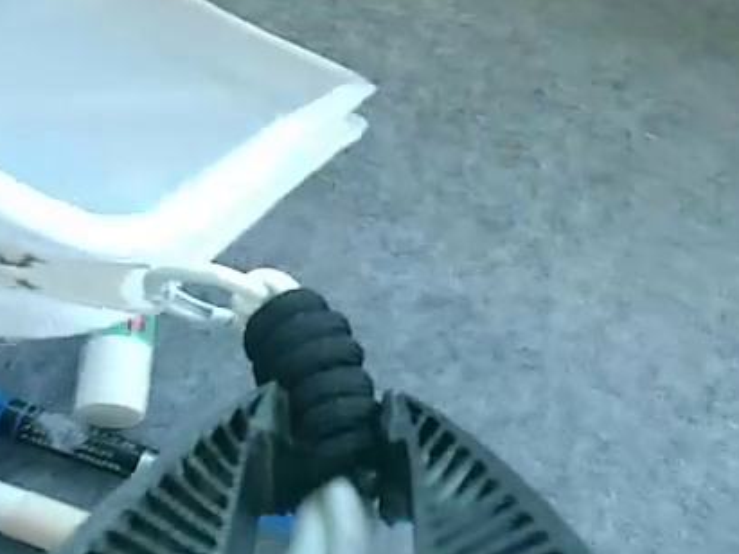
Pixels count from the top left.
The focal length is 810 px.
Give me the range from the camera to pixel column 511, row 524. [cm] A rough figure will do. -> 9
What's the camera's distance to pixel column 428, row 58, in cm? A rough figure will do. -> 36
Give me the range from the camera to pixel column 660, row 117. [cm] A rough figure will do. -> 37
Using depth, how far is pixel column 651, row 98 from pixel column 319, row 49, in cm? A rough figure will do. -> 16
Give the 3D distance separating pixel column 660, row 117 and pixel column 581, row 466. [cm] A rough figure will do. -> 18
Checking: how far is pixel column 651, row 98 from my camera right now, in cm? A rough figure will do. -> 38
